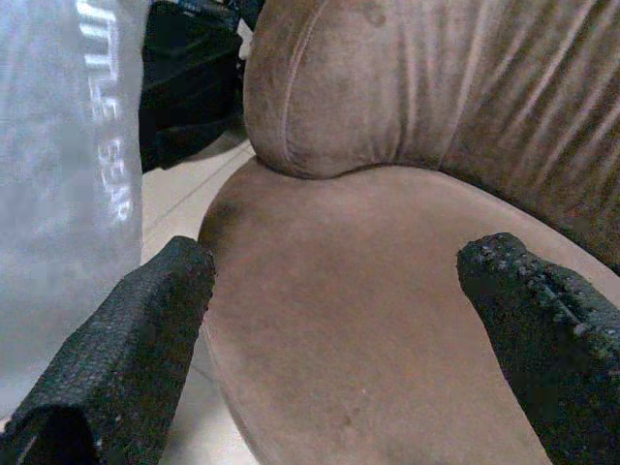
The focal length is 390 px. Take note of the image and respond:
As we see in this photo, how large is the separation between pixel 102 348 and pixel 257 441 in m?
0.371

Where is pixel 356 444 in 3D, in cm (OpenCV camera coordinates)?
(4.5, 20.1, 36.9)

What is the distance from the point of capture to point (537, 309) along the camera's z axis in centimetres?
7.3

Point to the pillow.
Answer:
(58, 193)

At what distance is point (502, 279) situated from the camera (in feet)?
0.276

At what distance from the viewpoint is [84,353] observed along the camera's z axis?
0.200 ft

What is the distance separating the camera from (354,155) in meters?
0.573

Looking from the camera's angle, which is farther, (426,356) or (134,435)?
(426,356)

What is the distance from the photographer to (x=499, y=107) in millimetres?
550

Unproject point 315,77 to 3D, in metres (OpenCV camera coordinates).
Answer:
(0.007, -0.184, 0.468)

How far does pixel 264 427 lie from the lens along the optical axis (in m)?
0.380

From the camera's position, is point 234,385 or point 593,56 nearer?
point 234,385

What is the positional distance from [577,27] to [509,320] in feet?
1.863

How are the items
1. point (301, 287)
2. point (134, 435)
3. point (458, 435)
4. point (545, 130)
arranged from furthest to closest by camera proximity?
1. point (545, 130)
2. point (301, 287)
3. point (458, 435)
4. point (134, 435)

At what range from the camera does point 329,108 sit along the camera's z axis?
49.7 cm

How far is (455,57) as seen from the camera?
525mm

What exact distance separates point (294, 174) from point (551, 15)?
38.4 centimetres

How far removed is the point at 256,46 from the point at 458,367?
0.431m
